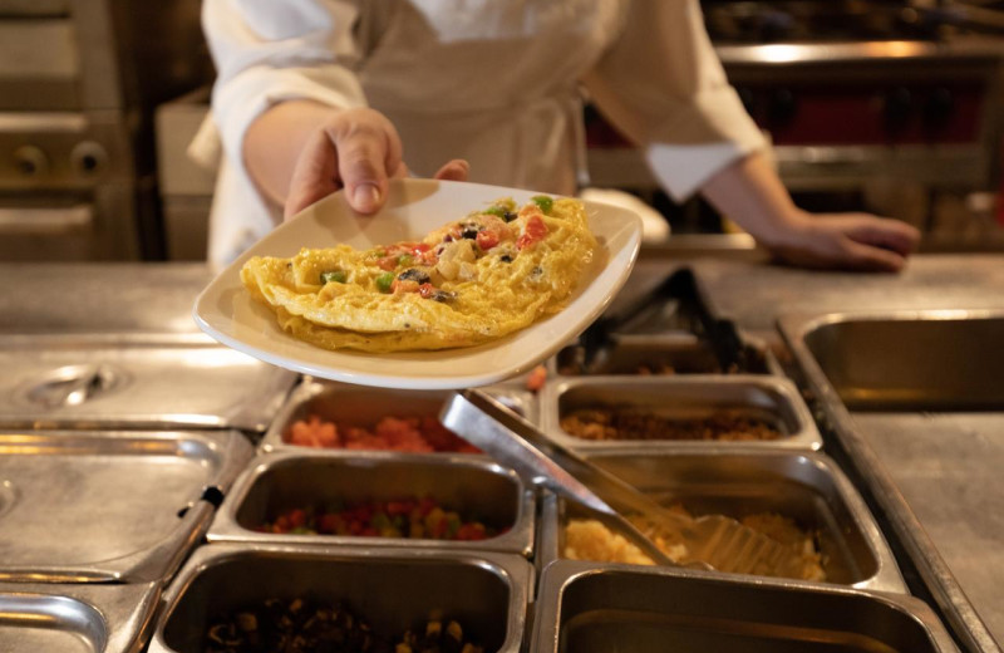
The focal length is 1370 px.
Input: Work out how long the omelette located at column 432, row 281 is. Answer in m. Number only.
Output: 0.173
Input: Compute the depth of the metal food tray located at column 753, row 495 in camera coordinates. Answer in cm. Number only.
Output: 83.3
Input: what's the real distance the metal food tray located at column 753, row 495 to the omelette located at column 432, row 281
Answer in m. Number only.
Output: 0.262
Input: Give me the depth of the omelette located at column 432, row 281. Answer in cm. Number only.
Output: 70.2
